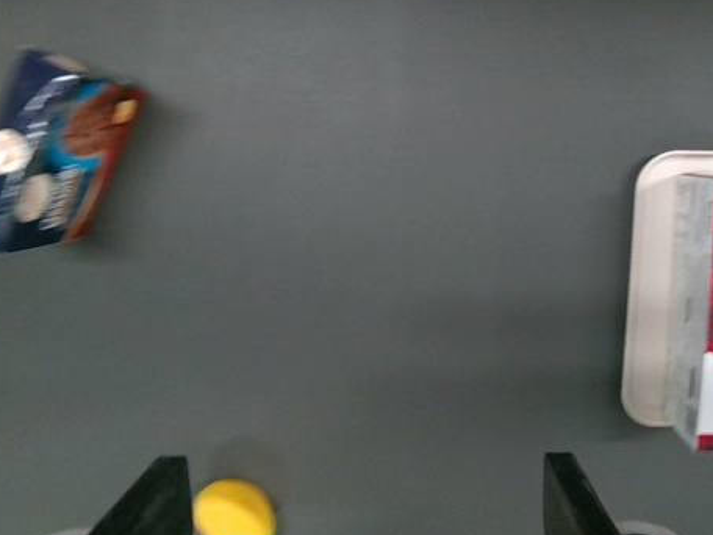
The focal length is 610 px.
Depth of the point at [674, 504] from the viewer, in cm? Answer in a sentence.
It's roughly 58.4 cm from the lens.
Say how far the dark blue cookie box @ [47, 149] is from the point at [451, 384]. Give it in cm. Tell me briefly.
Estimated: 40.5 cm.
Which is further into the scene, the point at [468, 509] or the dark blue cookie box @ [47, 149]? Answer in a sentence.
My answer is the point at [468, 509].
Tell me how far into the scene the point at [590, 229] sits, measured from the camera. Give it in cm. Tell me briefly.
54.7 cm or so.
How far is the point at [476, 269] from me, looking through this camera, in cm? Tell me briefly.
Roughly 56.3 cm from the viewpoint.
